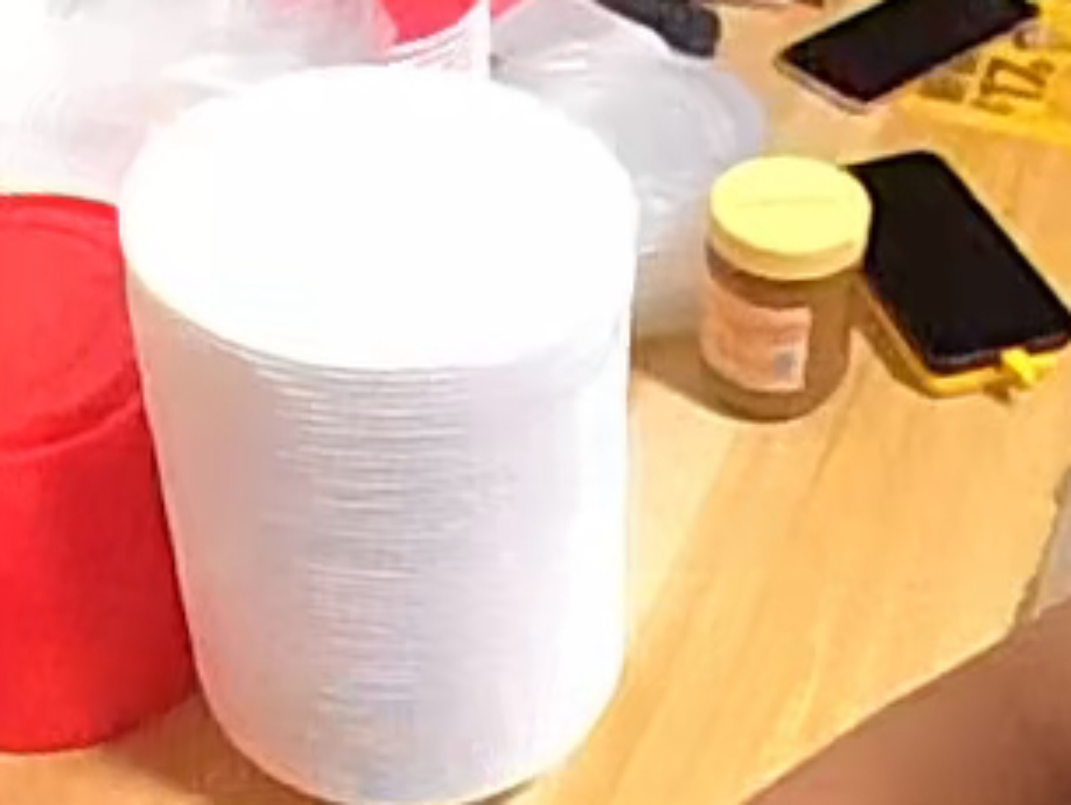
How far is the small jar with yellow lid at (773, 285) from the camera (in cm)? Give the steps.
Opposite edges: (793, 155), (775, 419)
Physical size ≈ 12.5 cm
Size in the image = √((793 - 775)² + (419 - 155)²) = 265 px
Focal length ≈ 2090 px
Distance = focal length · physical size / size in the image = 2090 · 12.5 / 265 = 98.6 cm
